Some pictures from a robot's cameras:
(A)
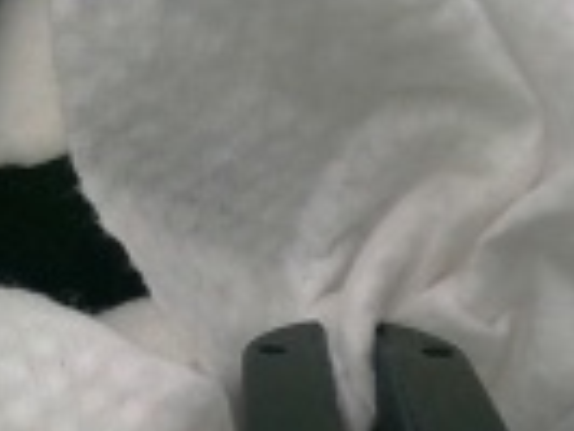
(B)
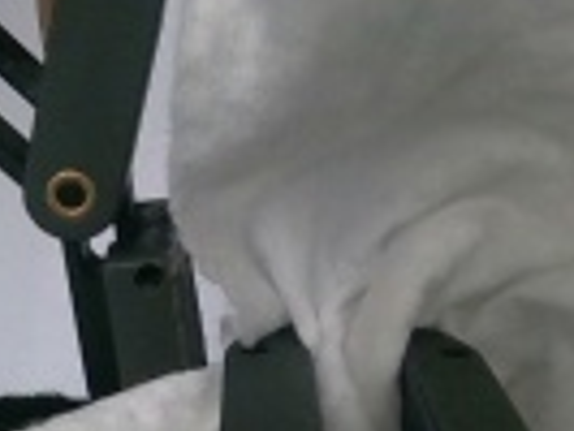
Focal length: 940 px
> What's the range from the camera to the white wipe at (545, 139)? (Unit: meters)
0.093 m
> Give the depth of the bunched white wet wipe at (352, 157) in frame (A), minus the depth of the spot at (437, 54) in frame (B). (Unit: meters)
0.030 m
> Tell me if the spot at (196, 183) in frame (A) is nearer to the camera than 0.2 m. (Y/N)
Y
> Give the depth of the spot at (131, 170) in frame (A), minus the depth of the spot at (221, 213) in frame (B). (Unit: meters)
0.025 m
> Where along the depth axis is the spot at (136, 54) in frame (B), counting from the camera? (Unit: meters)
0.098 m
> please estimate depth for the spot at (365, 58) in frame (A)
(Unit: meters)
0.110 m
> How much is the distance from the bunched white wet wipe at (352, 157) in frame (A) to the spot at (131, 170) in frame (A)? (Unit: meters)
0.028 m
